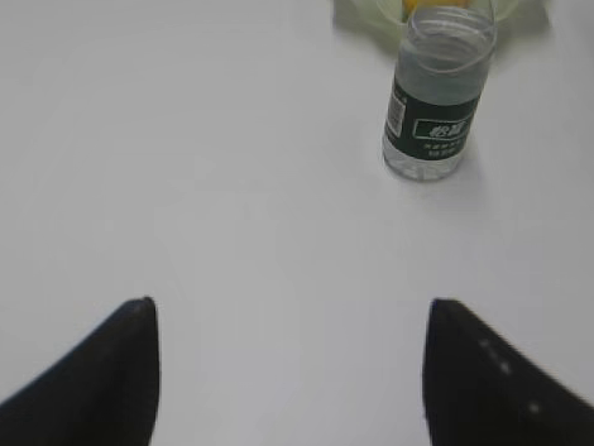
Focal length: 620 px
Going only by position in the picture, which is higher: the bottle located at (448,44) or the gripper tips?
the bottle located at (448,44)
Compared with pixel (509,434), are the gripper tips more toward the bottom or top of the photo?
top
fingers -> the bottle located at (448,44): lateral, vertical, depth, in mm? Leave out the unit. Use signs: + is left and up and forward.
-96, 17, 269
